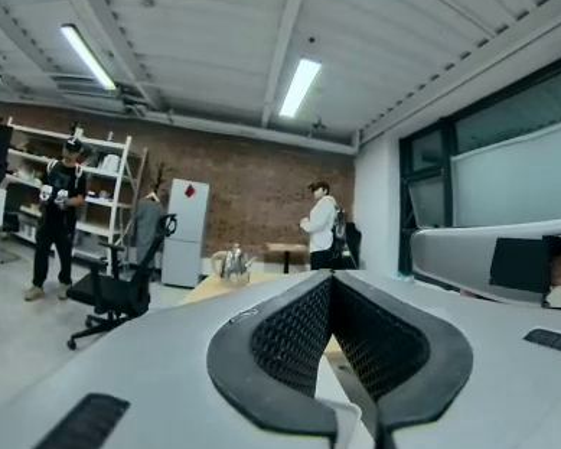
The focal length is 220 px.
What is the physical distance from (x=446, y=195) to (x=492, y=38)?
5.885 feet

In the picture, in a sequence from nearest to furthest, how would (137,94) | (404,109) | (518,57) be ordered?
(518,57) < (404,109) < (137,94)

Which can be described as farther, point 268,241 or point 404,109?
point 268,241

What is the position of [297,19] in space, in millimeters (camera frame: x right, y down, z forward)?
(65, -1712, 1335)

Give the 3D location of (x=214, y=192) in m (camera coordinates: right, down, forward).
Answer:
(-1.093, -0.487, 3.600)

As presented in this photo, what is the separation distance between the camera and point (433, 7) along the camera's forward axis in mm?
853

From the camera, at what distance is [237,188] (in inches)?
143.89

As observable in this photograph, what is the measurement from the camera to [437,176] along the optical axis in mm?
2372

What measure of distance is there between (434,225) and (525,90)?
79.43 inches

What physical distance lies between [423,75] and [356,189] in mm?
2396

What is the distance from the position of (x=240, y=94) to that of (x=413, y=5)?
250.9cm

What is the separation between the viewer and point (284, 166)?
147.79 inches

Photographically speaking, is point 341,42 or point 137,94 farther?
point 137,94

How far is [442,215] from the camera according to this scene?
2395 millimetres

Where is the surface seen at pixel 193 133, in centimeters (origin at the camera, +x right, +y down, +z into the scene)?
(-152.2, -145.5, 346.9)

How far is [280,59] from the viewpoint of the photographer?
5.753 feet

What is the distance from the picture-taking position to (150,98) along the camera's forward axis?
2848mm

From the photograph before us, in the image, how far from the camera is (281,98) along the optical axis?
9.130 feet

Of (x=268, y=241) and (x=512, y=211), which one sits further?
(x=268, y=241)

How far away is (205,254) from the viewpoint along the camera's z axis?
3.634m

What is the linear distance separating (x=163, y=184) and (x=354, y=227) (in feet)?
10.814

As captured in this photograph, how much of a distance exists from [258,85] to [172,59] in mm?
1158

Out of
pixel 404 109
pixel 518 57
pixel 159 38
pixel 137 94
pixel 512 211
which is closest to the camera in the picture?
pixel 518 57
